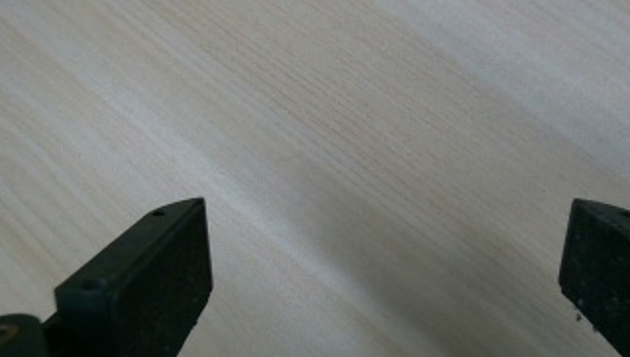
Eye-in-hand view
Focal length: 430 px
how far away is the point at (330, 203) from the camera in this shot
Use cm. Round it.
14 centimetres

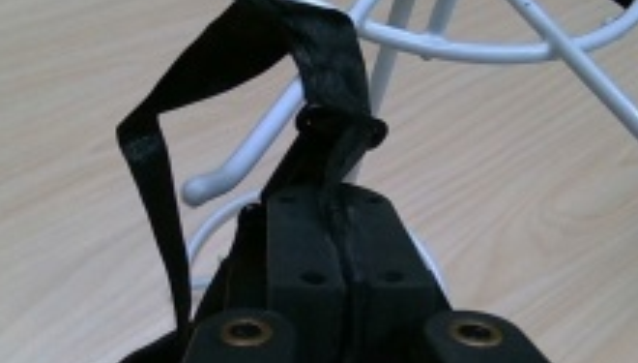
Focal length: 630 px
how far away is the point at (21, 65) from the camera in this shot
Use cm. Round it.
38 centimetres

